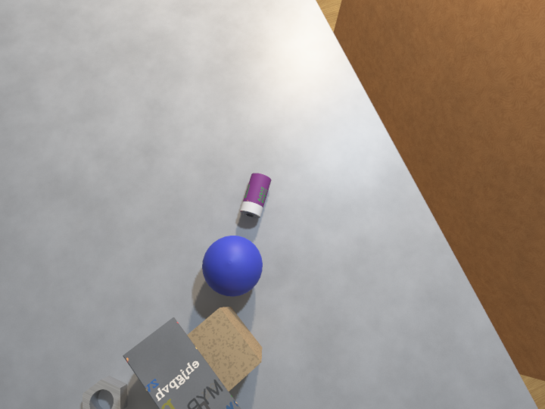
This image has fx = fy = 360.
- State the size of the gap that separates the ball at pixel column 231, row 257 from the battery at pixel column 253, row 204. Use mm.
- 33 millimeters
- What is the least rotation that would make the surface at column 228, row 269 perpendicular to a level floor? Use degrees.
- 78°
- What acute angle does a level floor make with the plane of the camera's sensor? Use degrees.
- 15°
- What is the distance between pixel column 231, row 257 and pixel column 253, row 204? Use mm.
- 81 millimeters
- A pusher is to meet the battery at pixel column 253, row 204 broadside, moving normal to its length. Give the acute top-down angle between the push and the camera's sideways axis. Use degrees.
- 11°
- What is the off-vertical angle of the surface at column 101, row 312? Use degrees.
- 90°
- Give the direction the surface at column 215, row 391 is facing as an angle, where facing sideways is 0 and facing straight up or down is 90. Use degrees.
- 71°
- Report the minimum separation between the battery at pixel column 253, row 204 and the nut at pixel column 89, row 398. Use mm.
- 227 millimeters
